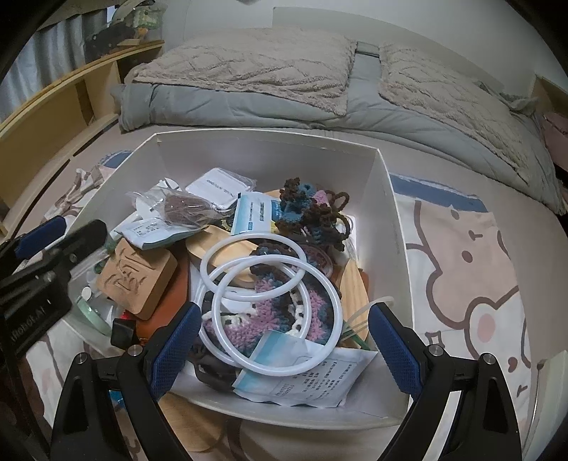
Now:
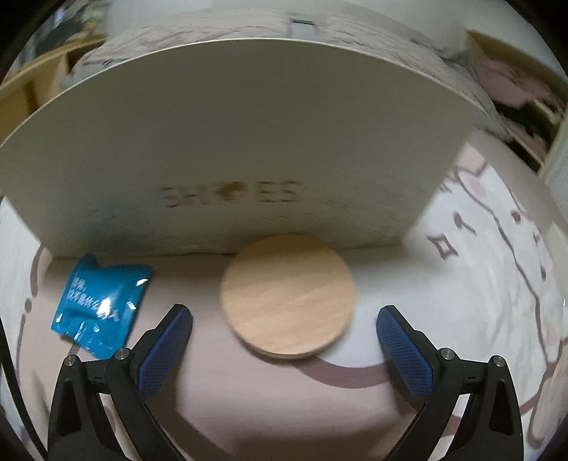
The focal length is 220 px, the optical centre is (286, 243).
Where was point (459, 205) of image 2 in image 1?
hidden
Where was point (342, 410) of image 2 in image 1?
out of view
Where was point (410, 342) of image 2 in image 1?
on the gripper
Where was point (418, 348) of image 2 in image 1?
on the gripper
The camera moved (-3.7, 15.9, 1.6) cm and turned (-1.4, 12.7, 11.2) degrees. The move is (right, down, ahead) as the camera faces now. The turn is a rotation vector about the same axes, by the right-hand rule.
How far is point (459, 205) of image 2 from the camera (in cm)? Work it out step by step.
Match in image 1: hidden, so can't triangulate
Estimated depth ~ 18.3 cm
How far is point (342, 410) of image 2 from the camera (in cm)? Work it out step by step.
Match in image 1: out of view, so can't triangulate
Estimated depth ~ 7.6 cm
